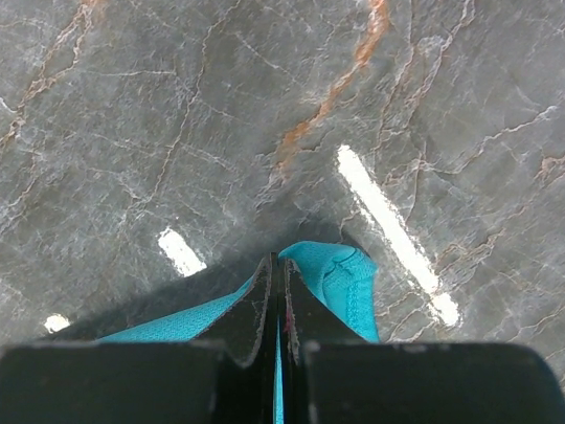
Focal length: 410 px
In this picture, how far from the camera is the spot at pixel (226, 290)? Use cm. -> 18.6 centimeters
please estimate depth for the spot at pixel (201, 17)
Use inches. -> 6.4 inches
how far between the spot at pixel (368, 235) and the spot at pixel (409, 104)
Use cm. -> 5.7 centimeters
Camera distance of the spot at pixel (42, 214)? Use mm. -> 182 millimeters
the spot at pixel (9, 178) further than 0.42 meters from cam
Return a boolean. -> False
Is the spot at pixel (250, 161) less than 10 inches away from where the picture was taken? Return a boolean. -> True
